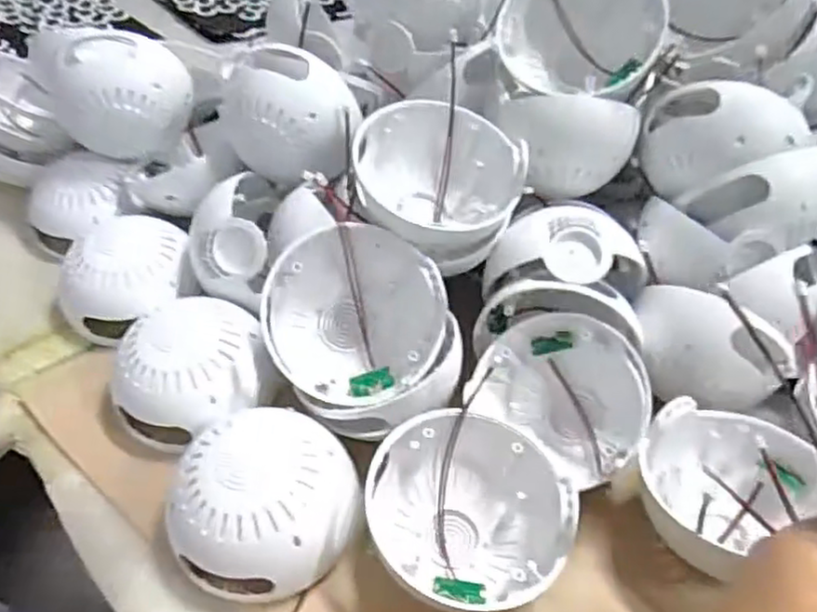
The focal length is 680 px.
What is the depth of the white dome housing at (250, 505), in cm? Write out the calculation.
Endpoints: (165, 504), (362, 504)
True size ≈ 11.9 cm
Size in the image = 362 − 165 = 197 px
Distance = focal length × true size / size in the image = 680 × 11.9 / 197 = 41.1 cm
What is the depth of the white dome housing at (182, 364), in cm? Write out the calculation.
Endpoints: (113, 406), (259, 324)
True size ≈ 11.8 cm
Size in the image = √((259 − 113)² + (406 − 324)²) = 167 px
Distance = focal length × true size / size in the image = 680 × 11.8 / 167 = 48.0 cm
